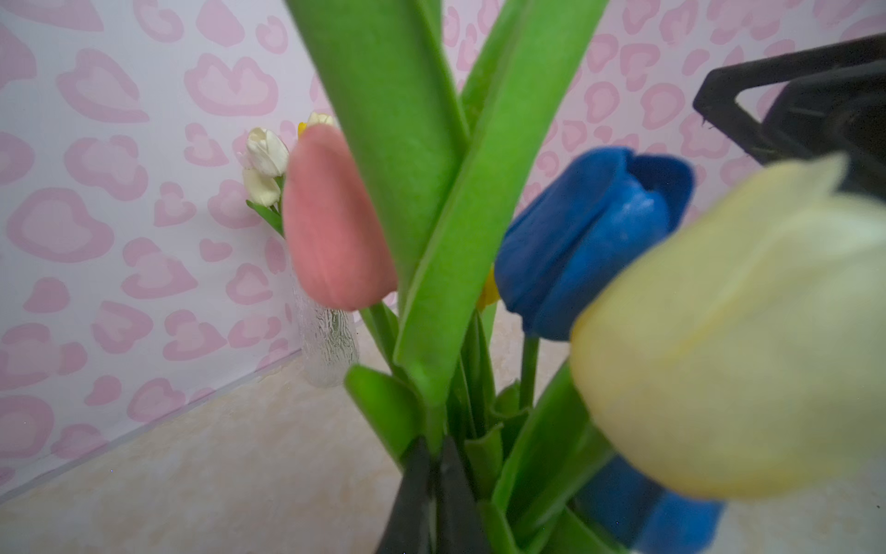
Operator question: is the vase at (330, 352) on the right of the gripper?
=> No.
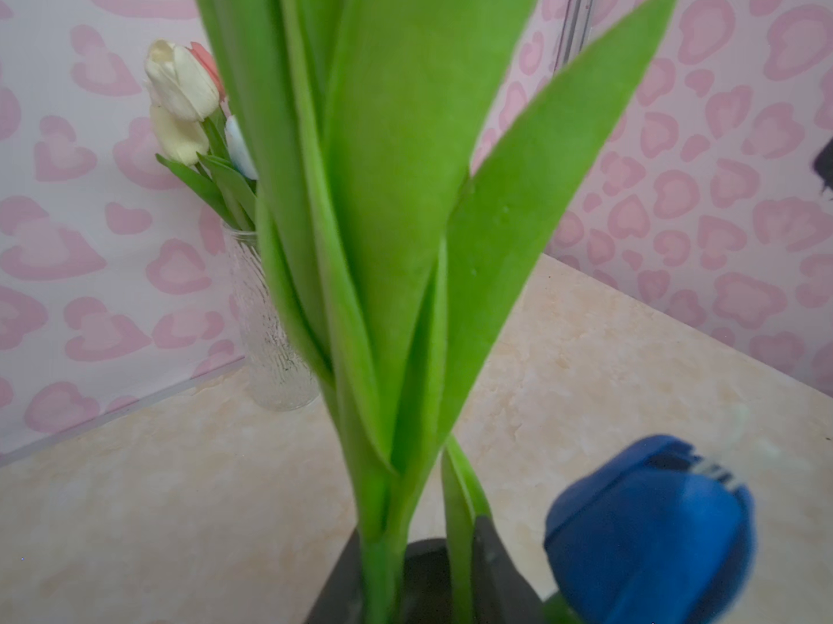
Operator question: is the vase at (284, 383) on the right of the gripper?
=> No.
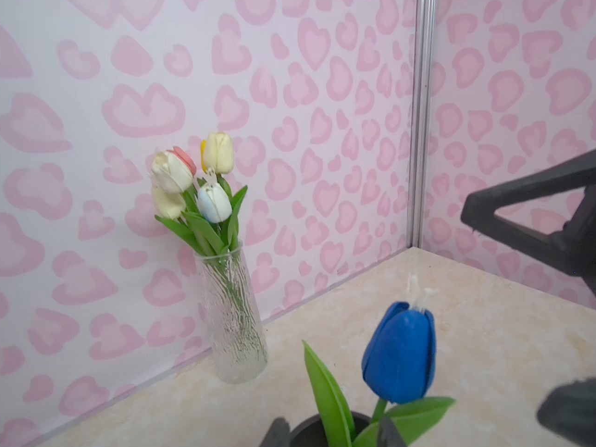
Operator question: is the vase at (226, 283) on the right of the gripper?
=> No.
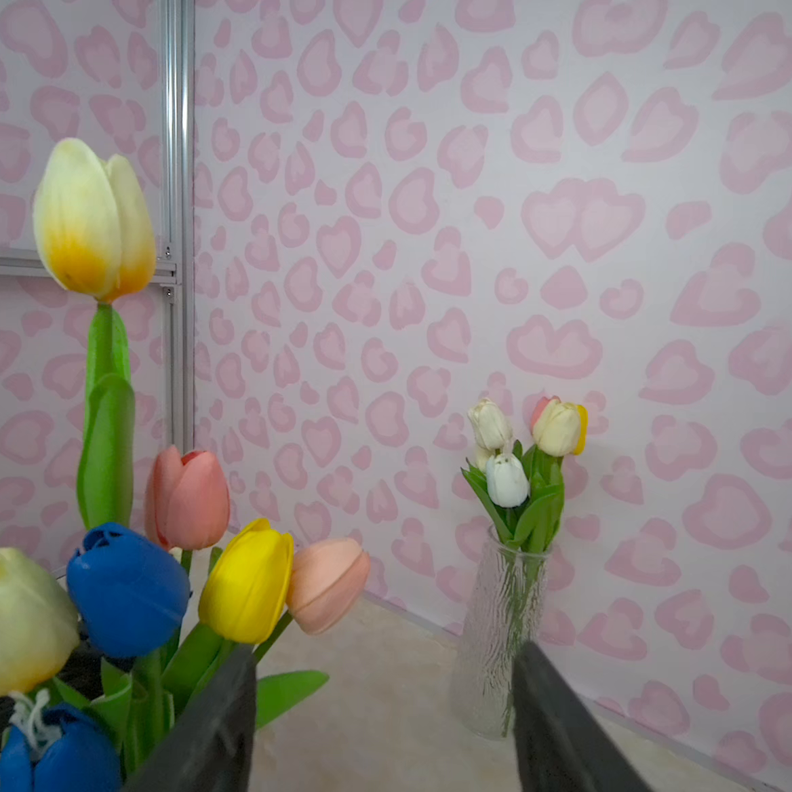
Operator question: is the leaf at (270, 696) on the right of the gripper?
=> No.
